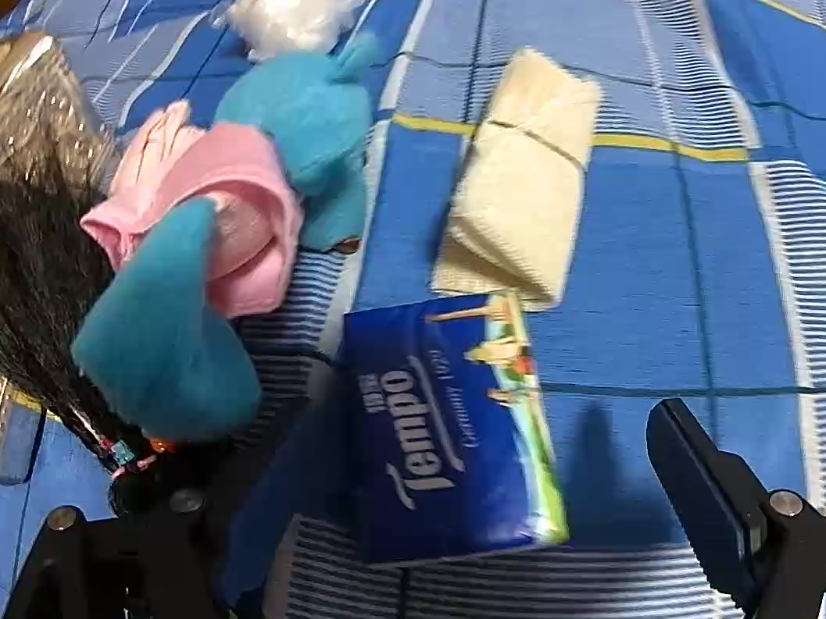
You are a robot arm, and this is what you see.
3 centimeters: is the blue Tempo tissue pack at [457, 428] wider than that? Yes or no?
Yes
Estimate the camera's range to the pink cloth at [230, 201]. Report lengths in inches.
The pink cloth at [230, 201] is at a depth of 3.9 inches.
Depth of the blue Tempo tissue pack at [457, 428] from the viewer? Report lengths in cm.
In this image, the depth of the blue Tempo tissue pack at [457, 428] is roughly 12.0 centimeters.
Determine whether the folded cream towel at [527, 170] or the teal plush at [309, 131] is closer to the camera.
Of the teal plush at [309, 131] and the folded cream towel at [527, 170], the one nearer the lens is the teal plush.
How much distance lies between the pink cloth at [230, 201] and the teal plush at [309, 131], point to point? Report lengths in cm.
The direct distance between the pink cloth at [230, 201] and the teal plush at [309, 131] works out to 4.0 centimeters.
